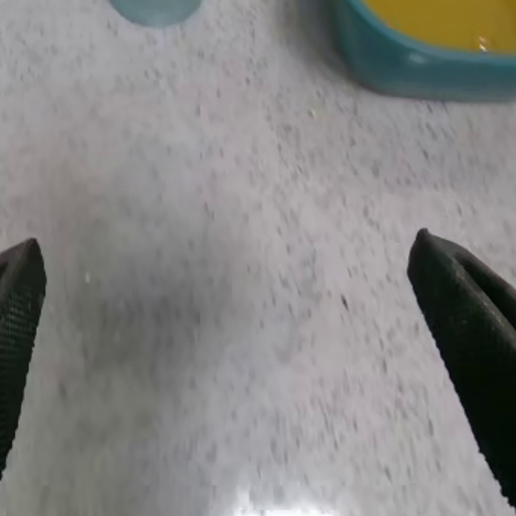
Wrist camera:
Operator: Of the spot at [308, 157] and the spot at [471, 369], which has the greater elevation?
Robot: the spot at [471, 369]
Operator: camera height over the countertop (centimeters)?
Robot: 28.6 cm
